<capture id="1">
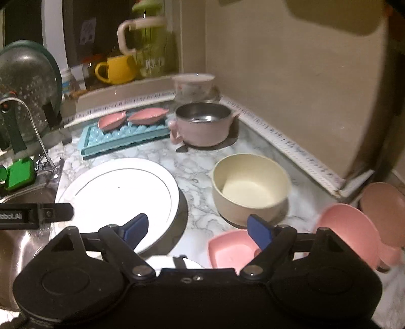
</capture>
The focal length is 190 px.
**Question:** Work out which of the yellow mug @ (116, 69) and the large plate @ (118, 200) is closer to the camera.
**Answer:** large plate

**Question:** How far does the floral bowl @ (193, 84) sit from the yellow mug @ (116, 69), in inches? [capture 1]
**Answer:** 8.9

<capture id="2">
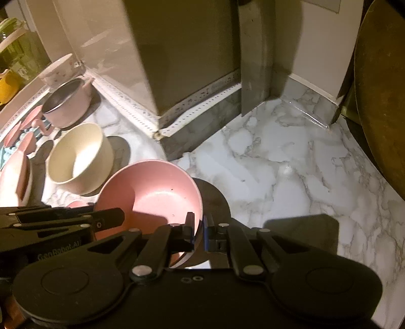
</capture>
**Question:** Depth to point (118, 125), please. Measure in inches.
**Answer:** 13.1

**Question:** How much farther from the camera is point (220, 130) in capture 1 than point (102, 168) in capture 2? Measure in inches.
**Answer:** 5.5

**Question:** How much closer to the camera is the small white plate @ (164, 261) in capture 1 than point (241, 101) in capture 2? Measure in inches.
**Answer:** 2.6

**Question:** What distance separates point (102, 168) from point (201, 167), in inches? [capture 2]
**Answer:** 5.6

